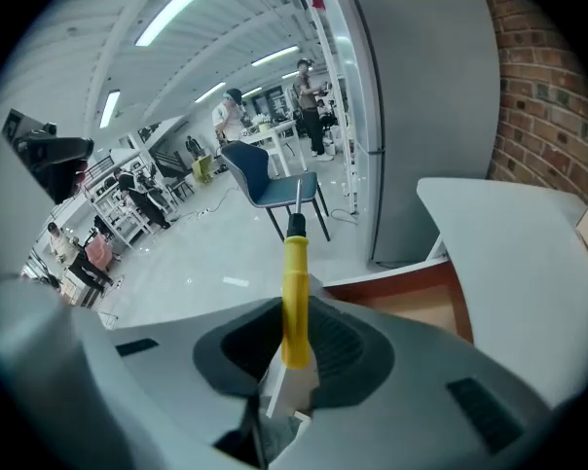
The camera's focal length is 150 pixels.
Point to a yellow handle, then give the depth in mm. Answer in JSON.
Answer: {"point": [294, 297], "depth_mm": 103}
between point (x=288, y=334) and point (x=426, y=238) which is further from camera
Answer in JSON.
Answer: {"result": "point (x=426, y=238)"}
